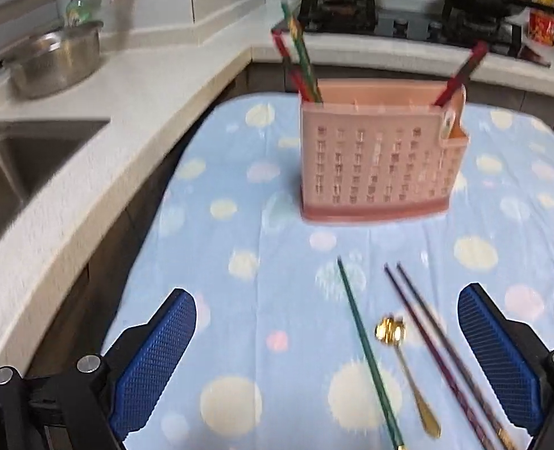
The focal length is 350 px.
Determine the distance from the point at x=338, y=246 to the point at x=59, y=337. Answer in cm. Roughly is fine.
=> The direct distance between the point at x=338, y=246 and the point at x=59, y=337 works out to 32 cm.
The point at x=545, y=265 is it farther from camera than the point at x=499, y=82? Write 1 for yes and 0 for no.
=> 0
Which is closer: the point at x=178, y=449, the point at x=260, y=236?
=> Of the point at x=178, y=449 and the point at x=260, y=236, the lower depth value goes to the point at x=178, y=449.
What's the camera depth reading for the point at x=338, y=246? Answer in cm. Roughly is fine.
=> Seen from the camera, the point at x=338, y=246 lies at a depth of 37 cm.
